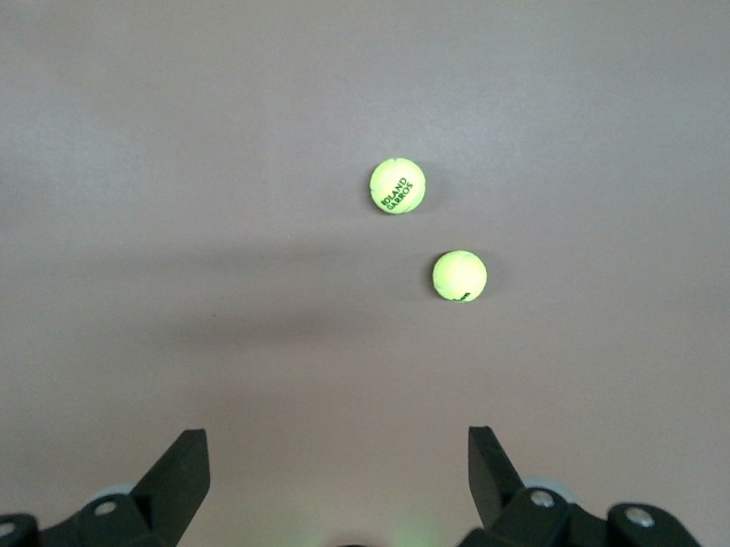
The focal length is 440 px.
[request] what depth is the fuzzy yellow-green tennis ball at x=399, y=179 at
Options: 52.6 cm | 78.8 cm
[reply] 52.6 cm
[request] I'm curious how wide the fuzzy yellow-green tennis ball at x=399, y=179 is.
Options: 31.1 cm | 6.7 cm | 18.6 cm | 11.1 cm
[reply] 6.7 cm
